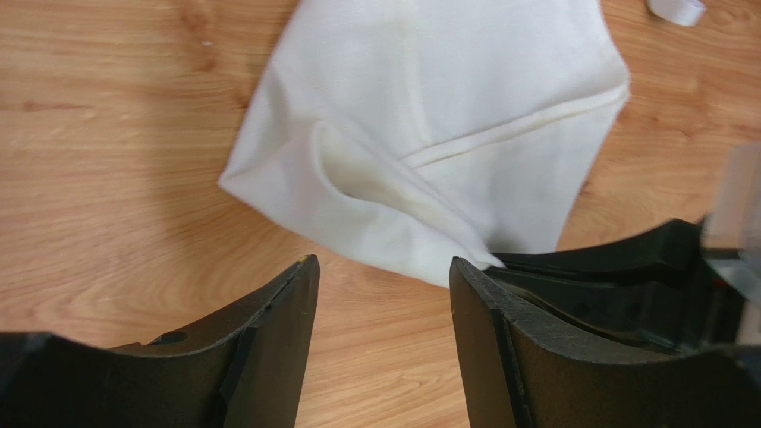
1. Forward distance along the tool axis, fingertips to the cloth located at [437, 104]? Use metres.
0.120 metres
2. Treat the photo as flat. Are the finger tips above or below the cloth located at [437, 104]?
below
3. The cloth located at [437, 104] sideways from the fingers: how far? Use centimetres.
3.1 centimetres right
